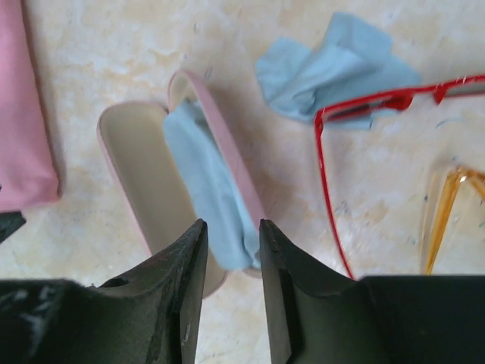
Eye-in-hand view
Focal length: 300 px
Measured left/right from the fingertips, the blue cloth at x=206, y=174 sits 25 mm left.
